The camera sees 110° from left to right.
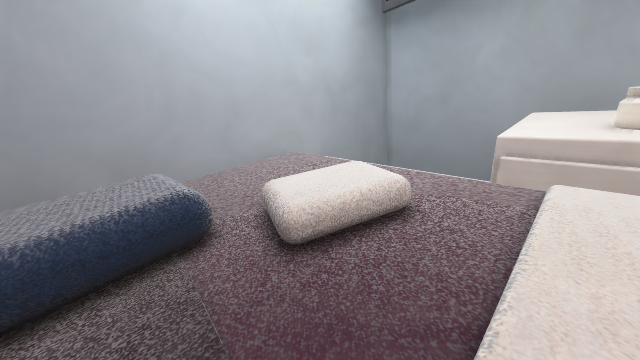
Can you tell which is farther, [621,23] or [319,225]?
[621,23]

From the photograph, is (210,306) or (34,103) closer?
(210,306)

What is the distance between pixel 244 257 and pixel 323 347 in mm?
243

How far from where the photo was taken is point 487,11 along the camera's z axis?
140.1 centimetres

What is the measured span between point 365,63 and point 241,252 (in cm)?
181.2

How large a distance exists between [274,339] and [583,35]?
1.92 meters

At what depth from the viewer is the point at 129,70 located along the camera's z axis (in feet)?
2.99

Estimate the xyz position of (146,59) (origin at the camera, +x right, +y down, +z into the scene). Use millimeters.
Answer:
(-726, -504, 939)

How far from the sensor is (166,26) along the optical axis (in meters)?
0.96

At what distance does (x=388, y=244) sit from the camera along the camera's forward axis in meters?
0.44

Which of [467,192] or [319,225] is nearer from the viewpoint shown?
[319,225]

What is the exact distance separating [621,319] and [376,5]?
2.17 meters

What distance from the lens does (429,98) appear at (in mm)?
1807

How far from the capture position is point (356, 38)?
169.8 cm

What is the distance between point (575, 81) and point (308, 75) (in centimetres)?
150.0

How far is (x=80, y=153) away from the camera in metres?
0.86

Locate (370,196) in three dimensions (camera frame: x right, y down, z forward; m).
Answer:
(0.110, 0.036, 0.487)

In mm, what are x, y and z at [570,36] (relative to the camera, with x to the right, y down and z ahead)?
(1330, -762, 1191)

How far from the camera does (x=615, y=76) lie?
3.690 ft

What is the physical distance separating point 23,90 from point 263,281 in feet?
3.54

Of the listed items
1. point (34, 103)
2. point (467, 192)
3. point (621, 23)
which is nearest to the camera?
point (467, 192)

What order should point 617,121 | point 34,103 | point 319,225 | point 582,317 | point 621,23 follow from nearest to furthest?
1. point 582,317
2. point 319,225
3. point 617,121
4. point 34,103
5. point 621,23

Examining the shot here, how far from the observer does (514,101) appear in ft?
4.70
